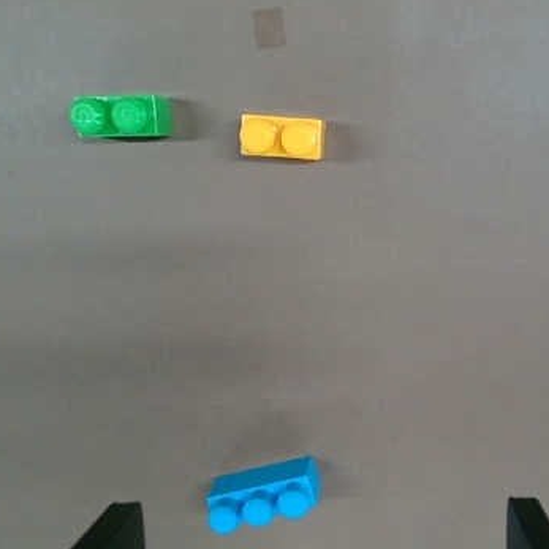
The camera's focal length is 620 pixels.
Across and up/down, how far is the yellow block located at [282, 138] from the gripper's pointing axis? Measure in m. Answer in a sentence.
Aligning the claw with the yellow block located at [282, 138] in the gripper's own frame takes 0.06 metres left and 0.14 metres up.
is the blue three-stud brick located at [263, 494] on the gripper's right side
Nope.
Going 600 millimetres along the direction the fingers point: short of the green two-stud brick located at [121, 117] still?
Nope.
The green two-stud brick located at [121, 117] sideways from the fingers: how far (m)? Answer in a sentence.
Seen from the wrist camera, the green two-stud brick located at [121, 117] is offset from the fingertips by 0.17 metres left.
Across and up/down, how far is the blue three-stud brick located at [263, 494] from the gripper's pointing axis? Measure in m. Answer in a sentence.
The alignment correction needed for the blue three-stud brick located at [263, 494] in the end effector's frame is 0.08 metres left and 0.16 metres down.
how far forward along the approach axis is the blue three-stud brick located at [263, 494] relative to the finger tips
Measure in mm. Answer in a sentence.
Measured along the approach axis, the fingertips are short of the blue three-stud brick located at [263, 494] by 370 millimetres.
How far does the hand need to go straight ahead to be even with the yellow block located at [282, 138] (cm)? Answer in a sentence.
The approach depth from the fingertips to the yellow block located at [282, 138] is about 32 centimetres.
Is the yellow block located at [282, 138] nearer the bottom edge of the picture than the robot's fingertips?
Nope.
